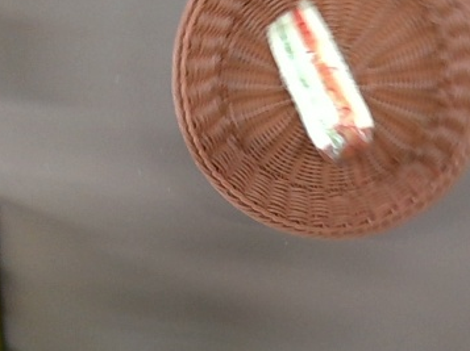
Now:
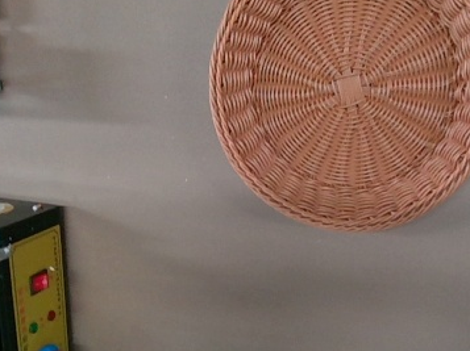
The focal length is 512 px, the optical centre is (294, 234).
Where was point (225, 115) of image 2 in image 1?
[190, 106]
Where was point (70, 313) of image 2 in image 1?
[2, 317]
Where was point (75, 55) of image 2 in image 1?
[6, 23]
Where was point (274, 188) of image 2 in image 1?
[242, 189]
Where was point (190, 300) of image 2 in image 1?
[142, 302]
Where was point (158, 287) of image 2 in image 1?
[106, 288]
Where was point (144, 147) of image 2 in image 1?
[90, 135]
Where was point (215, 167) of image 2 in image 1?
[173, 161]
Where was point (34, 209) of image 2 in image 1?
out of view
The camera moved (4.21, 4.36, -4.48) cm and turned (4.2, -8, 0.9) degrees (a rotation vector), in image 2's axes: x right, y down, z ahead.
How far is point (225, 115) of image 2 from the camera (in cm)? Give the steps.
In image 1: (190, 106)
Lens distortion: small
With the camera's turn undone = (190, 106) rotated by (-4.2, 8, -0.9) degrees = (262, 148)
Disparity in x = 262 - 225 = 37 px
Pixels from centre = 262 - 294 = -32 px
Depth = (focal length * move right - pixels from centre * move ahead) / disparity = (512 * 4.21 - (-32) * (-4.48)) / 37 = (2155.52 - 143.36) / 37 = 2012.16 / 37 = 54.4 cm
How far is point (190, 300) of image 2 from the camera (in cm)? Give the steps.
In image 1: (142, 302)
Lens distortion: small
With the camera's turn undone = (142, 302) rotated by (-4.2, 8, -0.9) degrees = (217, 340)
Disparity in y = 340 - 300 = 40 px
Pixels from centre = 340 - 234 = 106 px
Depth = (focal length * move down - pixels from centre * move ahead) / disparity = (512 * 4.36 - 106 * (-4.48)) / 40 = (2232.32 - (-474.88)) / 40 = 2707.2 / 40 = 67.7 cm
